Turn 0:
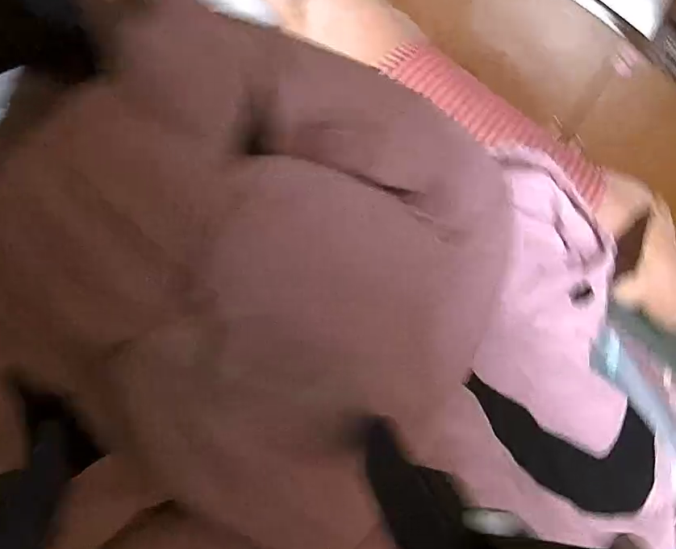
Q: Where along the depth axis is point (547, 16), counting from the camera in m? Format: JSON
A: {"value_m": 1.005}
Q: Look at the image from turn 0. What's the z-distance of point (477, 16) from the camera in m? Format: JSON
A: {"value_m": 1.069}
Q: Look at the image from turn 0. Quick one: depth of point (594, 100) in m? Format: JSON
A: {"value_m": 1.030}
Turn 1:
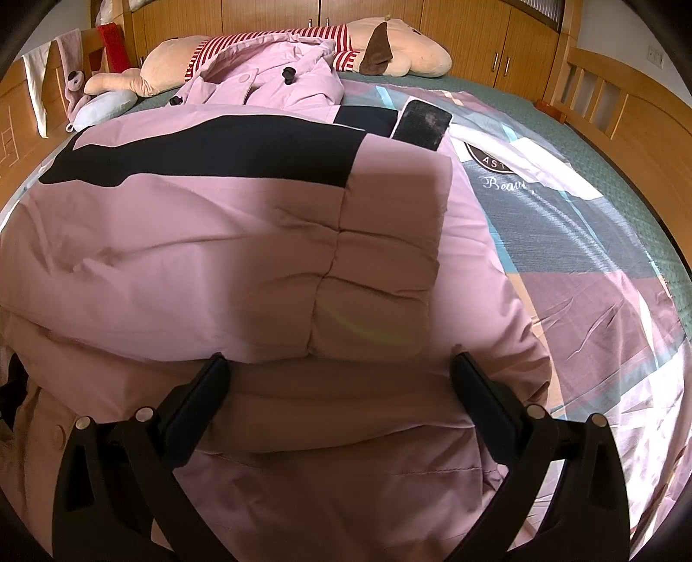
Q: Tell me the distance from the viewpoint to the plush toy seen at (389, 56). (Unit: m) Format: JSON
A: {"value_m": 0.512}
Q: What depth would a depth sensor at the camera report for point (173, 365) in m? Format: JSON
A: {"value_m": 0.098}
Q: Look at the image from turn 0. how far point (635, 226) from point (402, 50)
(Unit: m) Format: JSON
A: {"value_m": 0.567}
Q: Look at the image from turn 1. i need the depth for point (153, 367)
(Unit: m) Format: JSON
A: {"value_m": 0.095}
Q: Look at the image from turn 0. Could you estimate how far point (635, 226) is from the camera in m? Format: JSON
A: {"value_m": 0.836}
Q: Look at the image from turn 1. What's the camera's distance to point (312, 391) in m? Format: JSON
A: {"value_m": 0.099}
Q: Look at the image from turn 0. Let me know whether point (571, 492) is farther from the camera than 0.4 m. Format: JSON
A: {"value": false}
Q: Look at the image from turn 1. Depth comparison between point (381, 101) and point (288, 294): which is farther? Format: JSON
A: {"value": "point (381, 101)"}
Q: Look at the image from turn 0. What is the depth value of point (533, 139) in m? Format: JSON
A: {"value_m": 0.913}
